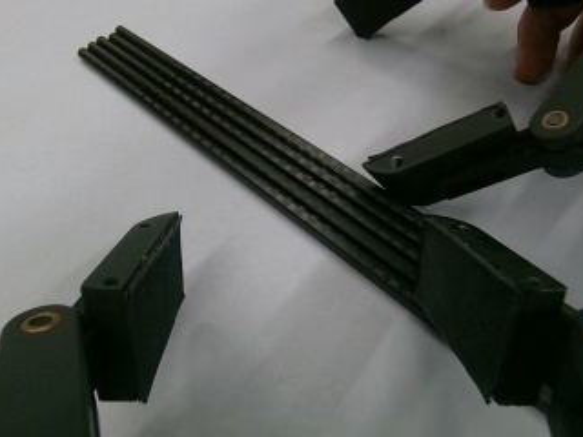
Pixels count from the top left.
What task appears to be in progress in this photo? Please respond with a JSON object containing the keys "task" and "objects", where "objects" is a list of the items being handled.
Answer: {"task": "handling or arranging a row of thin rods on a white surface", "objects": ["black rods"]}
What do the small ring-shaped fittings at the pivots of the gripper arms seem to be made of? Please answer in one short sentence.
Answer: The ring-shaped fittings seem to be made of a brass-coloured metal.
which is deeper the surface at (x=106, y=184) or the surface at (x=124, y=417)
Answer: The surface at (x=106, y=184) is further away.
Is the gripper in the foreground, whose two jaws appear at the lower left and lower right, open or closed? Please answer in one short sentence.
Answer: The gripper in the foreground is open.
